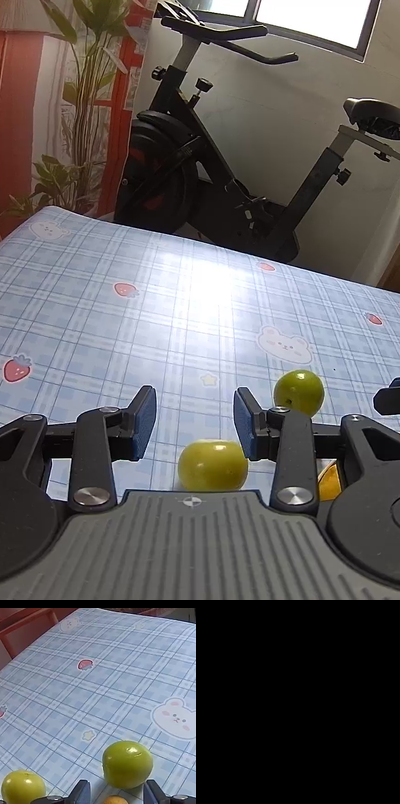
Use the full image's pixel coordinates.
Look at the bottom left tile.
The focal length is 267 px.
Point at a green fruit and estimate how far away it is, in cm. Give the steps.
Pixel: (126, 764)
Endpoints: (102, 765), (153, 765)
Apparent span = 153 - 102 = 51 px
True span ≈ 4.8 cm
Distance = focal length * true span / apparent span = 267 * 4.8 / 51 = 25.1 cm
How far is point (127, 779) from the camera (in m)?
0.239
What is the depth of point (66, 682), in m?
0.407
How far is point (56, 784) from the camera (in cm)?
28.9
